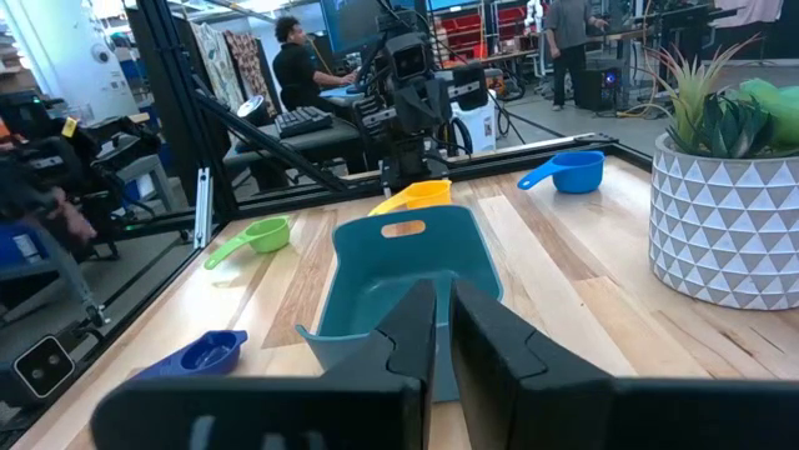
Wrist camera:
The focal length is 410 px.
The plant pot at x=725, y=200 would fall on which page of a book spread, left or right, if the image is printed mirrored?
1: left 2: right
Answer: 1: left
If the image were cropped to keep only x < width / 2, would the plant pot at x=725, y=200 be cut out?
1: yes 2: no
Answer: 1: yes
